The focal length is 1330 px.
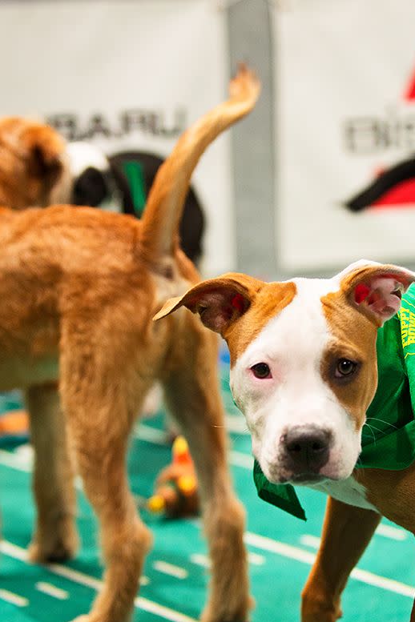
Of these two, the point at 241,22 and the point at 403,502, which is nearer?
the point at 403,502

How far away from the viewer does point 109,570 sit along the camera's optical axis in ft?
12.1

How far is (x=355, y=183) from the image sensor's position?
7.69m

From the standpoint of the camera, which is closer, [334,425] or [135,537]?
[334,425]

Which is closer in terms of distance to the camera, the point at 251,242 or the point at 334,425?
the point at 334,425

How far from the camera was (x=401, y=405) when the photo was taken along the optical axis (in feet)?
8.68

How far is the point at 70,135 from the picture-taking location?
23.8ft

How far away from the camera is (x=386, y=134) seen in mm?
7740

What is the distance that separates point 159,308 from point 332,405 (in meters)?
1.28

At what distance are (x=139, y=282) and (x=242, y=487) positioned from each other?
184cm

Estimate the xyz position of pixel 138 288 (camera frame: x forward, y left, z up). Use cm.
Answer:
(365, 19, 6)

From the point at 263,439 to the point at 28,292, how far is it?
156 centimetres

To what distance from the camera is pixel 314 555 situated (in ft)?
14.5

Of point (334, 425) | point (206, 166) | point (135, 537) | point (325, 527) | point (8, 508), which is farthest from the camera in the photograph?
point (206, 166)

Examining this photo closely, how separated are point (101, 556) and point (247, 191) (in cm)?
376

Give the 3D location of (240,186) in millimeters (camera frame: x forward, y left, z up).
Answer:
(7553, -189, 702)

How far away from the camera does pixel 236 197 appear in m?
7.54

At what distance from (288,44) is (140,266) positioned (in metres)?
4.22

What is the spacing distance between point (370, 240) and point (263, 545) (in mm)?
3433

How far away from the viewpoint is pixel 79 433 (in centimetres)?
366

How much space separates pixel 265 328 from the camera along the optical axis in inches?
98.0

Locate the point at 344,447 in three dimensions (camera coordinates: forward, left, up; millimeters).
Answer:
(2409, -250, -248)

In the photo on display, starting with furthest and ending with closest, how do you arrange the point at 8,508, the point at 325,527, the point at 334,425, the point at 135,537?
the point at 8,508
the point at 135,537
the point at 325,527
the point at 334,425
